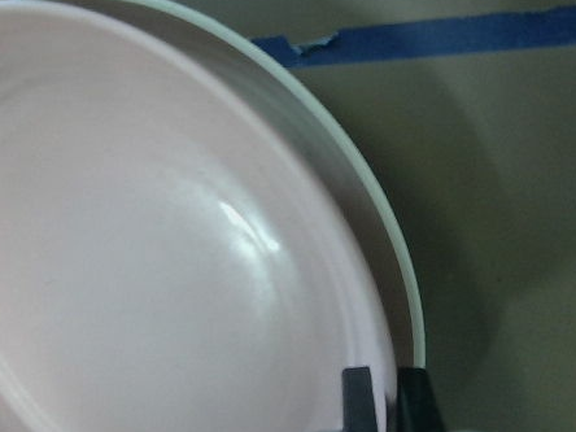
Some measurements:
Give me the direct distance from the point at (x=476, y=79) to the point at (x=540, y=349). I need it in m.
It's about 0.084 metres.
Report the point-to-point distance between the point at (x=453, y=153) and the point at (x=418, y=205). I need it in m.
I'd say 0.019 metres.
How far back from the lens is the point at (x=418, y=205) in m?
Close to 0.179 metres.
How far is it from the point at (x=461, y=152) over to the point at (x=531, y=245) in m?
Approximately 0.034 metres.
